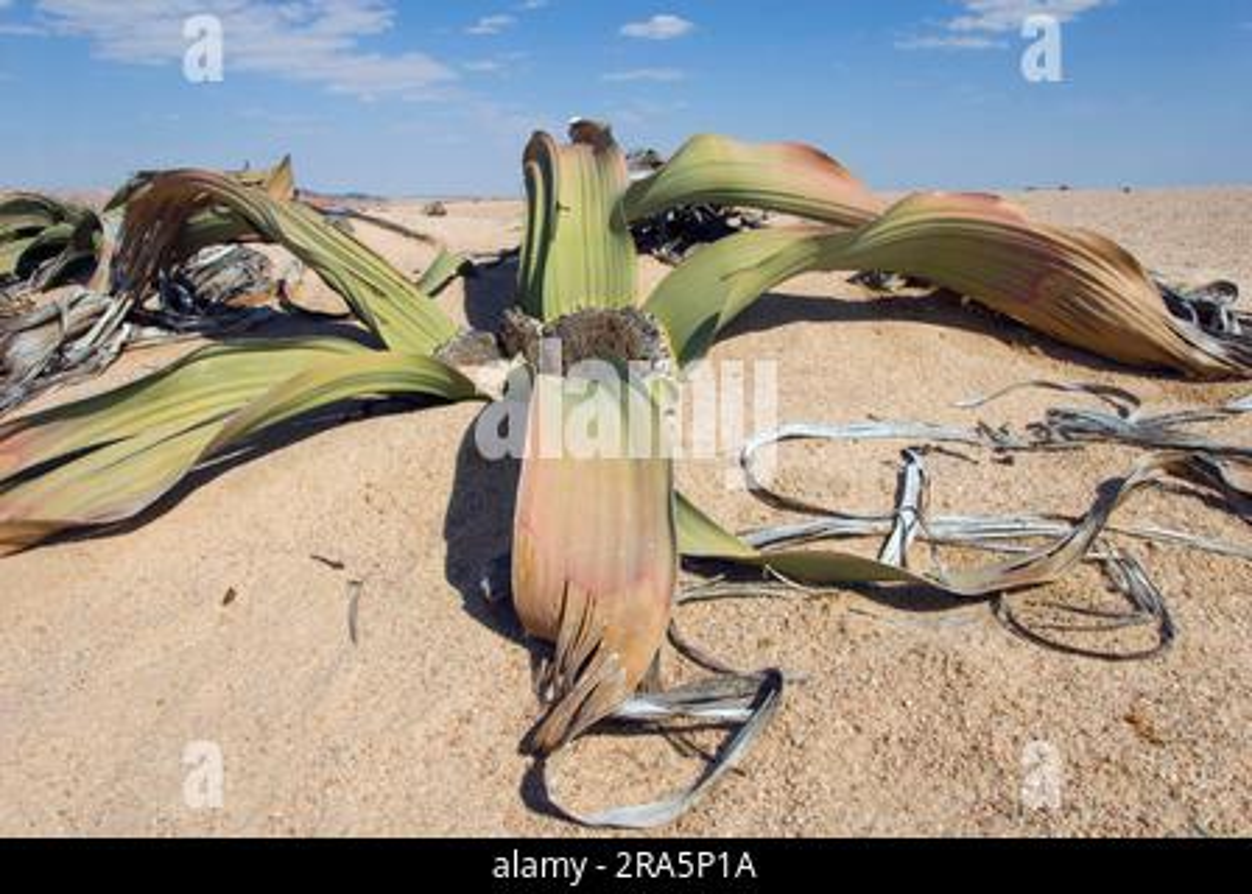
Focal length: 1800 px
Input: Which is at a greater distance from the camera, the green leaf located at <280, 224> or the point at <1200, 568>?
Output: the green leaf located at <280, 224>
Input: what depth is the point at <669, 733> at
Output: 7.1ft
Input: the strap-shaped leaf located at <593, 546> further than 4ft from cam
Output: yep
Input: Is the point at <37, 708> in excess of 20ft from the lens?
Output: nope
